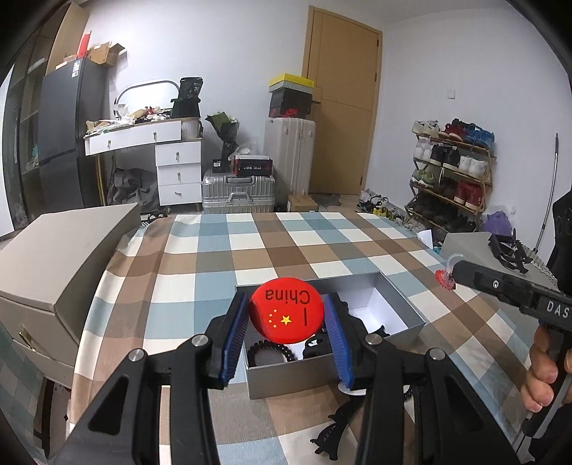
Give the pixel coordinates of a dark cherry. not in the image
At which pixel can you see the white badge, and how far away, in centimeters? not visible
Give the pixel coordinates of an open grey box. <404, 300>
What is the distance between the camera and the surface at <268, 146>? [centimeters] 169
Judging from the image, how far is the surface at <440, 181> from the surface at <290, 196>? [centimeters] 115
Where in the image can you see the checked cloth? <250, 250>
